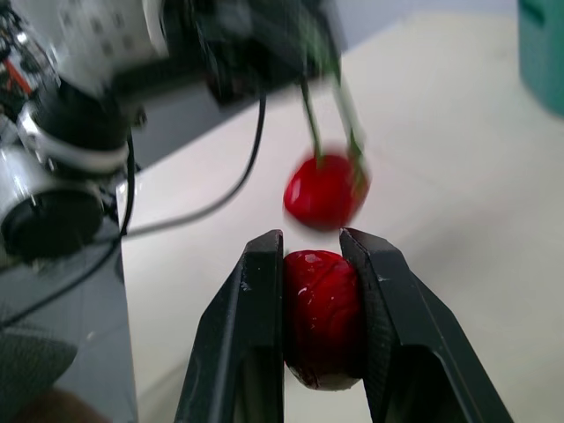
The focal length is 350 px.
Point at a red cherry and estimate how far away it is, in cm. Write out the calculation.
Location: (323, 316)
Opposite edges: (324, 251), (324, 389)
Apparent size = 389 − 251 = 138 px
Actual size ≈ 3.0 cm
Distance from the camera = focal length × actual size / apparent size = 350 × 3.0 / 138 = 7.6 cm
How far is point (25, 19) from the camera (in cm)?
18.9
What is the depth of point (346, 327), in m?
0.070
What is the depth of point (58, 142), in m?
0.220
